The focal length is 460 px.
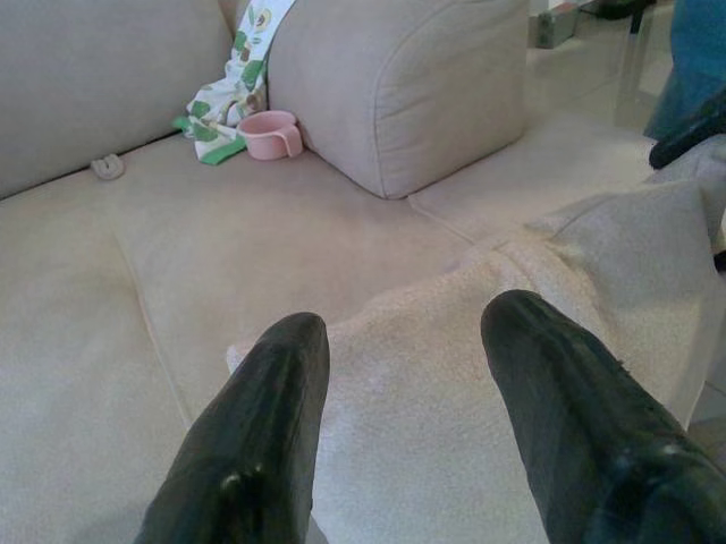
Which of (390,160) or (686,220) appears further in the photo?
(390,160)

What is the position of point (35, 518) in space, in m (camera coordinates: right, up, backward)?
(-0.212, -0.159, -0.301)

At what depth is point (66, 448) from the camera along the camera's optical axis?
0.33 meters

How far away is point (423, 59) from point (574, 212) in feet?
0.82

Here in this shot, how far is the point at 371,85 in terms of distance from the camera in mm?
433

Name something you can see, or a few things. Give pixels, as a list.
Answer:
- pillow (454, 397)

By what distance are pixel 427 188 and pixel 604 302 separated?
30.1 centimetres

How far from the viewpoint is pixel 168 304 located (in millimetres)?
426

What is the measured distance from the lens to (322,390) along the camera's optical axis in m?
0.09

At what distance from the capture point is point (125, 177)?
0.64 m

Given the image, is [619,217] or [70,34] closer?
[619,217]

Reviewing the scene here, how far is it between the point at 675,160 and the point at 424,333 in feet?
0.66

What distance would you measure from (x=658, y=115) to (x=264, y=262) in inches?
29.44

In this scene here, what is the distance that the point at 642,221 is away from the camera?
22.7 centimetres

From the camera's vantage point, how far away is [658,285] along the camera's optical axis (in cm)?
22.3

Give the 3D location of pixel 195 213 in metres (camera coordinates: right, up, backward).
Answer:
(-0.188, 0.072, -0.528)

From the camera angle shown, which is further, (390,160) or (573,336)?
(390,160)

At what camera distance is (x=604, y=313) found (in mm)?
212
